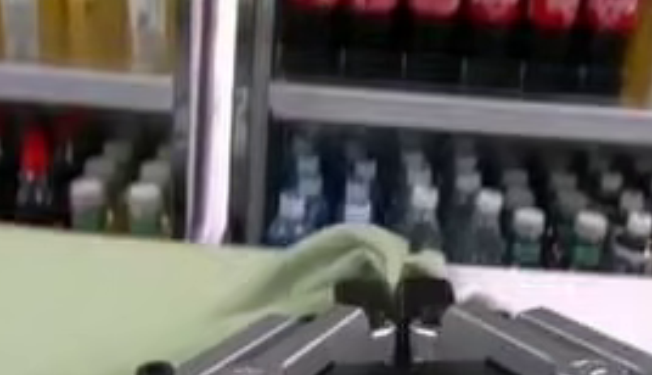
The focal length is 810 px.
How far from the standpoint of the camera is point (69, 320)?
0.374 meters

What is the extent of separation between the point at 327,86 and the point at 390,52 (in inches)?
3.45

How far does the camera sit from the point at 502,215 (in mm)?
1049

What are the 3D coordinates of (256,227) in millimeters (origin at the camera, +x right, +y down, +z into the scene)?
(-84, 47, 1010)

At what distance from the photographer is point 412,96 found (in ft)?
3.070

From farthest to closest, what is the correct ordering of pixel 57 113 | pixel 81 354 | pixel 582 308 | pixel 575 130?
pixel 57 113 > pixel 575 130 > pixel 582 308 > pixel 81 354

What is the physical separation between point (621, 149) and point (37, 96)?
0.832 m

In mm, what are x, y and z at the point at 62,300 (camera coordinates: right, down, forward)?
(-122, 51, 387)

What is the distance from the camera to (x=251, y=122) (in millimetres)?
926

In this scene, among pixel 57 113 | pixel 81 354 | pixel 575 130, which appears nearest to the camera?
pixel 81 354

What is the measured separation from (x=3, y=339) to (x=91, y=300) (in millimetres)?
43

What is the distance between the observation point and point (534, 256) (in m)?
1.017

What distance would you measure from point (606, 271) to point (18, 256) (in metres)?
0.798

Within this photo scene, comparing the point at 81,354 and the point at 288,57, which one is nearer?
the point at 81,354

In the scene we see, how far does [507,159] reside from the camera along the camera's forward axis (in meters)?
1.171

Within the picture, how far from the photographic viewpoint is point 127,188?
3.476 feet

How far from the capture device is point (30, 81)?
0.933 metres

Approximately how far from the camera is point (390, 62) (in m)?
0.954

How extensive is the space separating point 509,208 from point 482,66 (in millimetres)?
204

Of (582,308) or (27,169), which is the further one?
(27,169)

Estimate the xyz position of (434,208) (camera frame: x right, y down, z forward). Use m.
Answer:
(0.140, 0.025, 1.038)

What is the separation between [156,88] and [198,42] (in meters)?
0.142

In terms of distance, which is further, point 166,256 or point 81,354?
point 166,256
